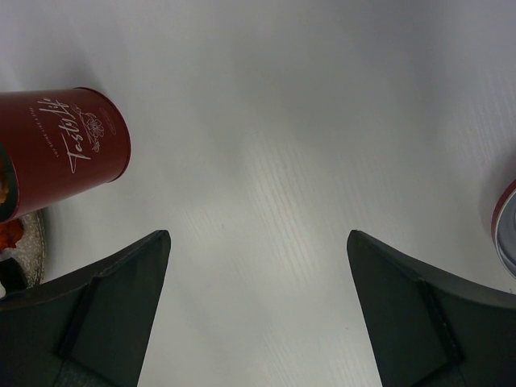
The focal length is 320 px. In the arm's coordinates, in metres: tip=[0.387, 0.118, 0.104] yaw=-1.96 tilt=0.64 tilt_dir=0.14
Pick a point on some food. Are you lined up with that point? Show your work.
Food: at (11, 230)
Spot straight below the gripper: (303, 184)
Offset right in the picture ≈ -0.308 m
Offset up in the picture ≈ -0.073 m
Picture right, in the arm's axes = (cos(yaw), sin(yaw)) = (cos(-1.96), sin(-1.96)) = (-0.379, -0.925)
Picture up, in the arm's axes = (-sin(yaw), cos(yaw)) = (0.925, -0.379)
Move = offset right × picture right + offset up × picture up = -0.308 × (-0.379, -0.925) + (-0.073) × (0.925, -0.379) = (0.049, 0.313) m
New position = tip + move = (0.387, 0.118) + (0.049, 0.313) = (0.436, 0.431) m
Distance to move = √(0.049² + 0.313²) = 0.317 m
Lined up (within 0.02 m)? 0.317 ≥ 0.02, so no
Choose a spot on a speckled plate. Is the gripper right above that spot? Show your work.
Speckled plate: at (29, 253)
Spot straight below the gripper: (303, 184)
Offset right in the picture ≈ -0.319 m
Offset up in the picture ≈ -0.111 m
Picture right, in the arm's axes = (cos(yaw), sin(yaw)) = (cos(-1.96), sin(-1.96)) = (-0.379, -0.925)
Picture up, in the arm's axes = (-sin(yaw), cos(yaw)) = (0.925, -0.379)
Move = offset right × picture right + offset up × picture up = -0.319 × (-0.379, -0.925) + (-0.111) × (0.925, -0.379) = (0.018, 0.337) m
New position = tip + move = (0.387, 0.118) + (0.018, 0.337) = (0.405, 0.455) m
Distance to move = √(0.018² + 0.337²) = 0.337 m
Lined up (within 0.02 m)? 0.337 ≥ 0.02, so no
